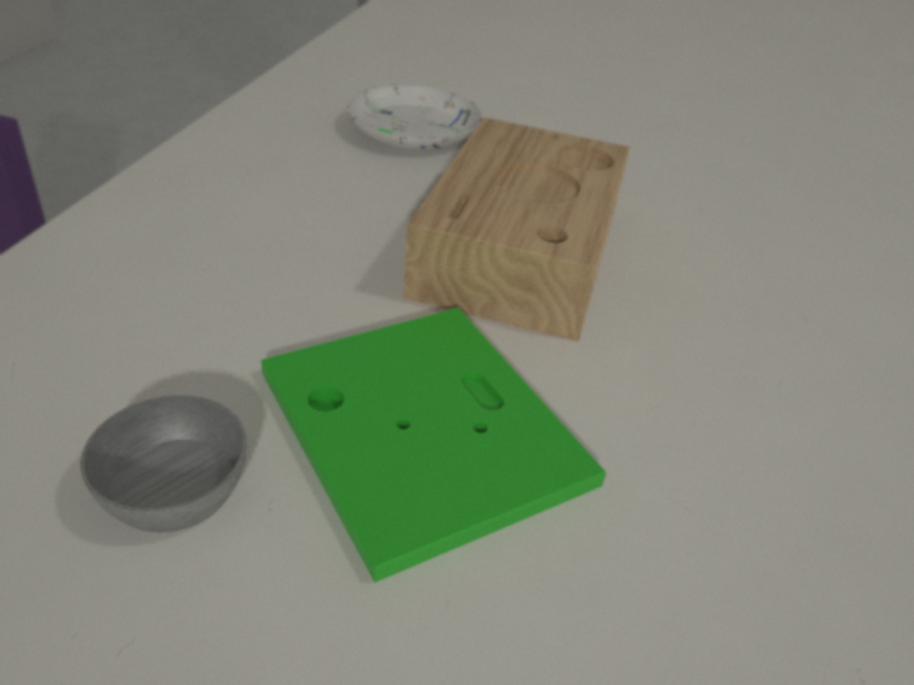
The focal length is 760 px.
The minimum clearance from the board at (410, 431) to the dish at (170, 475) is 2.4 cm.
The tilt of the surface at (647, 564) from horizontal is 0°.
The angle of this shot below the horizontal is 39°.
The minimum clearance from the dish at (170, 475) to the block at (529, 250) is 12.9 cm.
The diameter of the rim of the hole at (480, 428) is 0.6 cm.
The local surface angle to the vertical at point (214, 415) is 11°.
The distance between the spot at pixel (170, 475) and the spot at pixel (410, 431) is 9.5 cm.
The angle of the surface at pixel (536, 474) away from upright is 90°.
